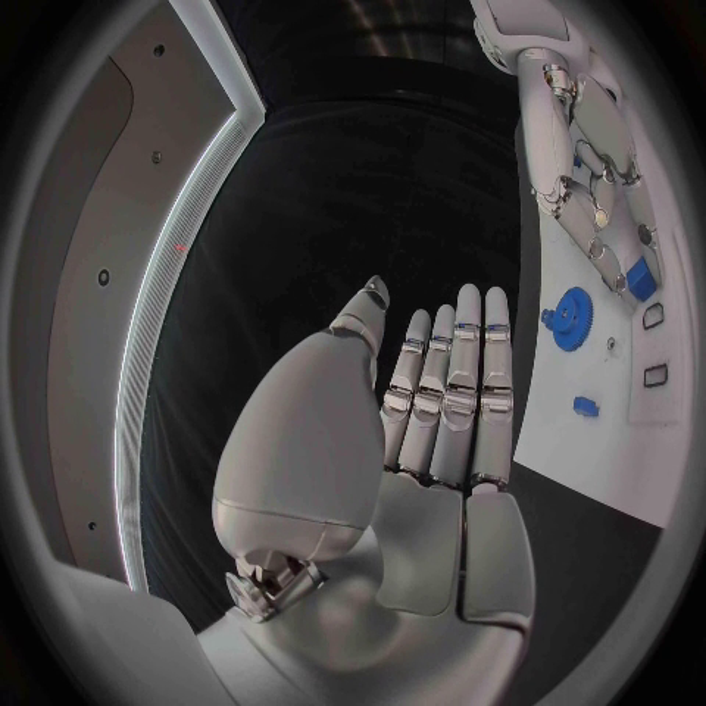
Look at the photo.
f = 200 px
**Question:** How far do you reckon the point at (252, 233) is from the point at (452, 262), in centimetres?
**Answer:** ~79.4 cm

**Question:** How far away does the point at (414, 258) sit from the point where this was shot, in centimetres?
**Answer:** Around 58.3 cm.

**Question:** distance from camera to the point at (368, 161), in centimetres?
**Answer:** That's 68.1 cm.

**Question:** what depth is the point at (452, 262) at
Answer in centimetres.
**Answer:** 55.4 cm or so.

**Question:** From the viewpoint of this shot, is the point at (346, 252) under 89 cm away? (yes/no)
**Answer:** yes

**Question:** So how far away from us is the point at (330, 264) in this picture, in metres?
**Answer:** It's roughly 0.637 m from the lens.

